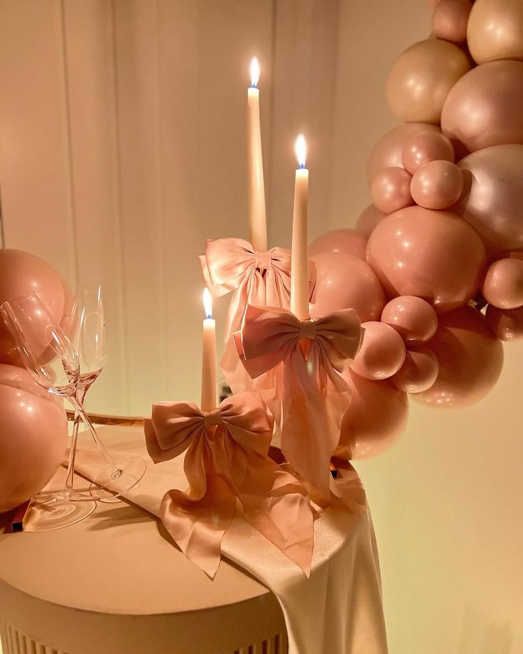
Prompt: Work out how far the cream balloon at (424, 79) is from the camera's viewpoint. Answer in a sentence.
Response: I'd say 46.3 inches.

Prompt: Say the depth of the large satin bow at (303, 379). Tell me briefly.
Response: About 41.9 inches.

Prompt: Camera-wise, the surface at (90, 79) or the lit taper candle at (256, 163), which is closer? Answer in a sentence.
Response: The lit taper candle at (256, 163) is closer to the camera.

